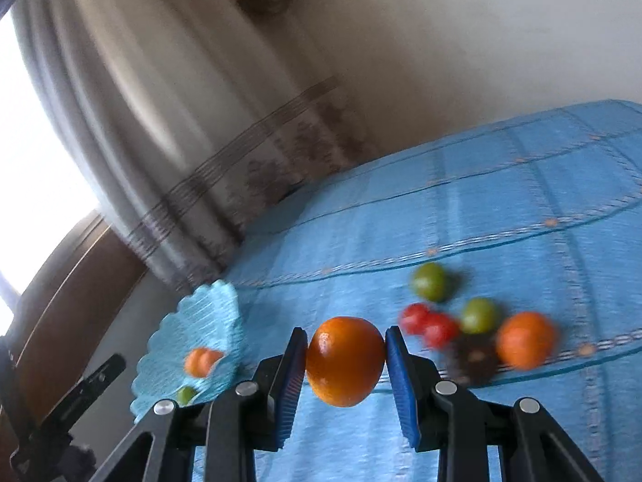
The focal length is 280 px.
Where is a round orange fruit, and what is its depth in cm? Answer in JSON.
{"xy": [345, 362], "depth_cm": 10.9}
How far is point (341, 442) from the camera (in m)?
0.18
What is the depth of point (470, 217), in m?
0.28
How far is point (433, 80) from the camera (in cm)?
84.7
